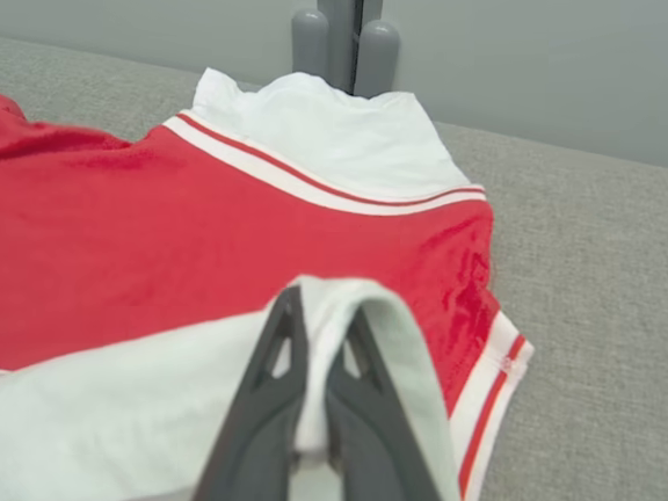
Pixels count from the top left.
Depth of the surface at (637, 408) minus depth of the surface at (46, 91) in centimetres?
-10.1 centimetres
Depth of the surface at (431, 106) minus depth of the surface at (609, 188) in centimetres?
32.0 centimetres
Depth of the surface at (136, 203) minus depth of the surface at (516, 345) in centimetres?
4.0 centimetres
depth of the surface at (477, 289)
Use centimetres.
22.3 centimetres
